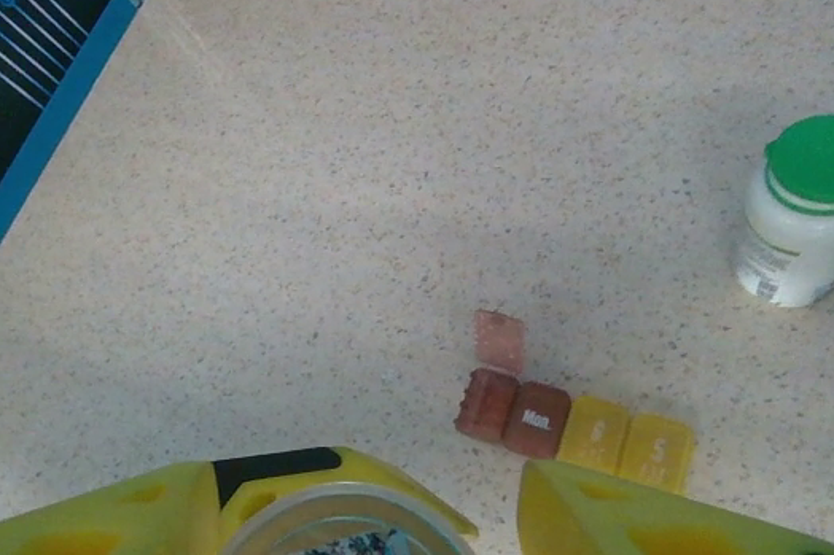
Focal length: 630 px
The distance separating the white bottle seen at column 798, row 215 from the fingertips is 25.3cm.
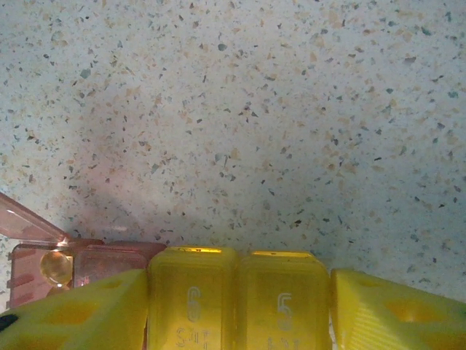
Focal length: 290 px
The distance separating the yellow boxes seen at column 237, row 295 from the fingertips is 0.5cm.
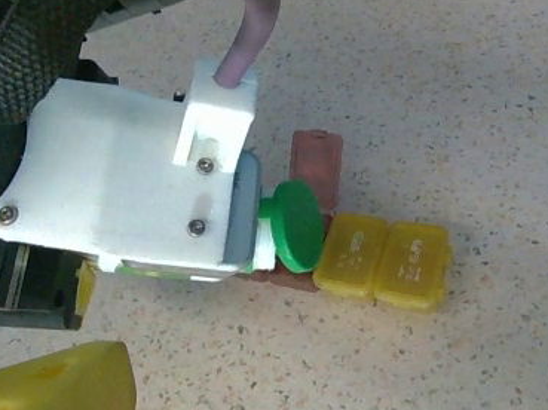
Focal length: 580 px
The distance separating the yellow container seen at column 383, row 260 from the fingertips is 17.7cm.
